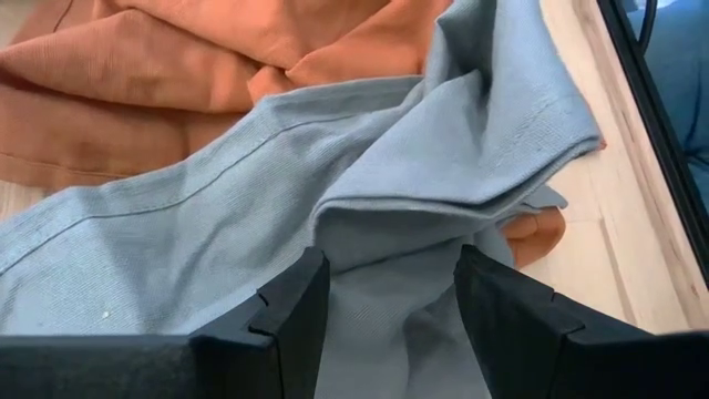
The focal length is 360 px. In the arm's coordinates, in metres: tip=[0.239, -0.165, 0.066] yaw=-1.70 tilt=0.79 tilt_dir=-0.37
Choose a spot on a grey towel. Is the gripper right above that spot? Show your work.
Grey towel: pixel (380, 170)
Where the gripper would land: (376, 276)
Offset right in the image: about -0.005 m
Offset up in the image: about 0.028 m
Image right, in the arm's axes = (cos(yaw), sin(yaw)) = (cos(-1.70), sin(-1.70)) = (-0.129, -0.992)
Image up, in the arm's axes = (-sin(yaw), cos(yaw)) = (0.992, -0.129)
Move = offset right * image right + offset up * image up = -0.005 * (-0.129, -0.992) + 0.028 * (0.992, -0.129) = (0.028, 0.001) m
Goal = tip + move = (0.239, -0.165) + (0.028, 0.001) = (0.267, -0.164) m
Length of the move = sqrt(0.028^2 + 0.001^2) = 0.028 m
Lined up (within 0.02 m)? 0.028 >= 0.02, so no
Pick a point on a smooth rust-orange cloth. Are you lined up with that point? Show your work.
Smooth rust-orange cloth: pixel (134, 75)
Where the gripper would land: (376, 276)
Offset right in the image: about -0.097 m
Offset up in the image: about 0.076 m
Image right, in the arm's axes = (cos(yaw), sin(yaw)) = (cos(-1.70), sin(-1.70)) = (-0.129, -0.992)
Image up, in the arm's axes = (-sin(yaw), cos(yaw)) = (0.992, -0.129)
Move = offset right * image right + offset up * image up = -0.097 * (-0.129, -0.992) + 0.076 * (0.992, -0.129) = (0.088, 0.086) m
Goal = tip + move = (0.239, -0.165) + (0.088, 0.086) = (0.327, -0.079) m
Length of the move = sqrt(0.088^2 + 0.086^2) = 0.123 m
Lined up (within 0.02 m)? 0.123 >= 0.02, so no
